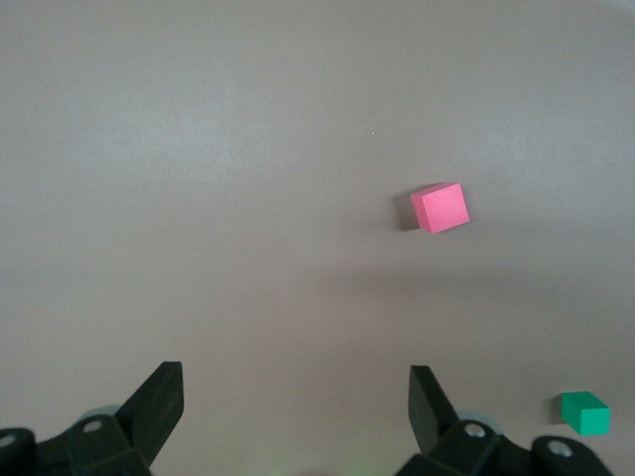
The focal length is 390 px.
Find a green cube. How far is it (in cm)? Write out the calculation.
Location: (582, 411)
Opposite edges: (585, 392), (585, 434)
Span in pixels = 434 - 392 = 42 px
Physical span: about 7.2 cm
Depth = focal length * physical span / span in pixels = 390 * 7.2 / 42 = 66.9 cm
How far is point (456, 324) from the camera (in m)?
0.662
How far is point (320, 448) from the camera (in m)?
0.696
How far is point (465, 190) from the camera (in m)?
0.622
